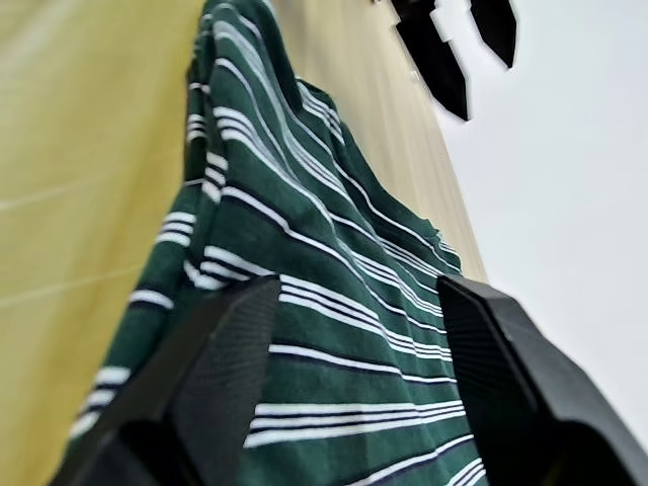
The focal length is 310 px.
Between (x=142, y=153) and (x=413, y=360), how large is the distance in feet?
0.65

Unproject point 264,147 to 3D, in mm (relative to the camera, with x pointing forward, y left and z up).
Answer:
(134, 27, 49)

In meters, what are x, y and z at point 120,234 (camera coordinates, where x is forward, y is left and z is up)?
(0.102, 0.068, 0.008)

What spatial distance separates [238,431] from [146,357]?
0.100 ft

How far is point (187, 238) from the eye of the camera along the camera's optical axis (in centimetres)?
9.8

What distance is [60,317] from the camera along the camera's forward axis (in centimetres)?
8.6

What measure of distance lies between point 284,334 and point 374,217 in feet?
0.53

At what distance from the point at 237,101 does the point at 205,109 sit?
1.4cm

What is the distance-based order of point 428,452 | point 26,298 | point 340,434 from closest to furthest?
point 26,298 → point 340,434 → point 428,452

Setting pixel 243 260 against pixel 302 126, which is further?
pixel 302 126

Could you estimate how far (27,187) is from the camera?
88 millimetres

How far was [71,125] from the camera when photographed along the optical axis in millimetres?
100

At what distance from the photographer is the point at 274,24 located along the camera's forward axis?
178 mm

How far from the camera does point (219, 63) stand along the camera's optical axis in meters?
0.13

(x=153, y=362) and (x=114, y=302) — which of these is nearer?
(x=153, y=362)

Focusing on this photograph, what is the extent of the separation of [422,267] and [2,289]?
28.1 centimetres

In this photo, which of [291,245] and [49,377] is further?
[291,245]

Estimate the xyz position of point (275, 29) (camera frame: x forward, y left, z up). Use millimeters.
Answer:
(178, 29, 133)

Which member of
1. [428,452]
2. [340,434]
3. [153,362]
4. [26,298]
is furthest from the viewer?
[428,452]

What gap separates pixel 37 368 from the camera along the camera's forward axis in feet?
0.26

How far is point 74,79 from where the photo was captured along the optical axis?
0.10m

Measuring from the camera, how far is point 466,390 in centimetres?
7.8

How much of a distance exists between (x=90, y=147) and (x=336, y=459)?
0.474 ft
